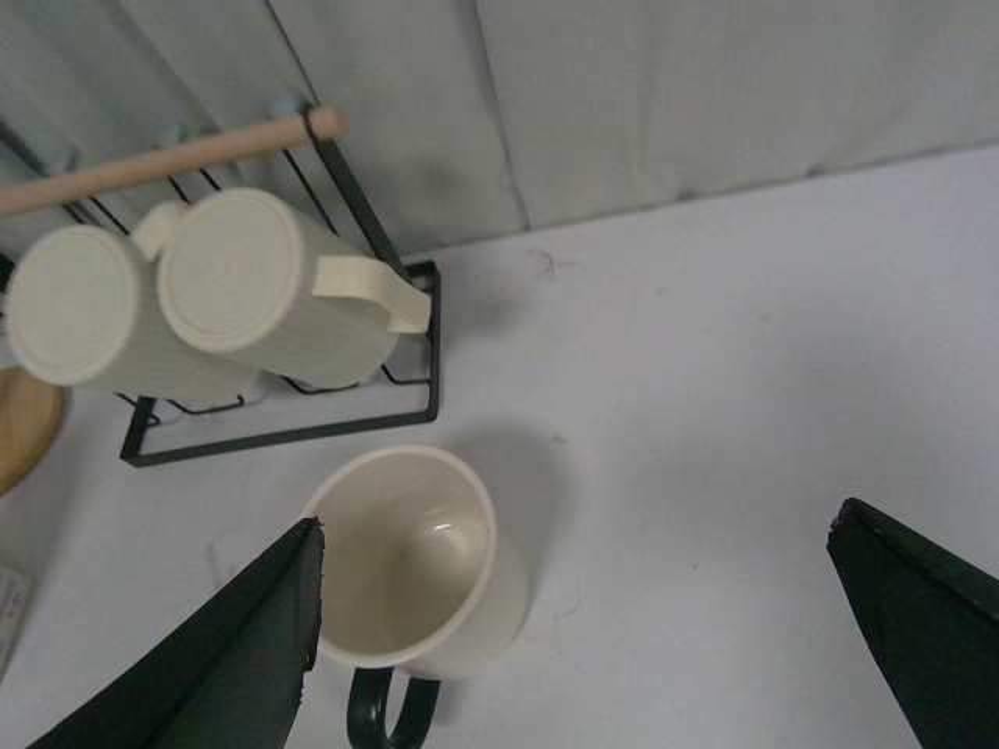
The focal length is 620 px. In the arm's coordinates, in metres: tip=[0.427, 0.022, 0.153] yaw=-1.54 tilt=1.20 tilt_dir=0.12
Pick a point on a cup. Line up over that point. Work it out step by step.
Cup: pixel (425, 578)
Where the gripper would land: (634, 742)
Gap right in the picture: about -0.102 m
Gap up in the picture: about 0.080 m
Picture right, in the arm's axes = (cos(yaw), sin(yaw)) = (cos(-1.54), sin(-1.54)) = (0.031, -1.000)
Picture up, in the arm's axes = (-sin(yaw), cos(yaw)) = (1.000, 0.031)
Move = gap right * picture right + gap up * picture up = -0.102 * (0.031, -1.000) + 0.080 * (1.000, 0.031) = (0.077, 0.104) m
New position = tip + move = (0.427, 0.022) + (0.077, 0.104) = (0.504, 0.126) m
Length of the move = sqrt(0.077^2 + 0.104^2) = 0.129 m
Lined up before the move (within 0.02 m)? 0.129 >= 0.02, so no
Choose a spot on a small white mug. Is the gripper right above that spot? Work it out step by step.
Small white mug: pixel (88, 326)
Where the gripper would land: (634, 742)
Gap right in the picture: about -0.213 m
Gap up in the picture: about 0.145 m
Picture right, in the arm's axes = (cos(yaw), sin(yaw)) = (cos(-1.54), sin(-1.54)) = (0.031, -1.000)
Picture up, in the arm's axes = (-sin(yaw), cos(yaw)) = (1.000, 0.031)
Move = gap right * picture right + gap up * picture up = -0.213 * (0.031, -1.000) + 0.145 * (1.000, 0.031) = (0.138, 0.217) m
New position = tip + move = (0.427, 0.022) + (0.138, 0.217) = (0.565, 0.239) m
Length of the move = sqrt(0.138^2 + 0.217^2) = 0.257 m
Lined up (within 0.02 m)? 0.257 >= 0.02, so no
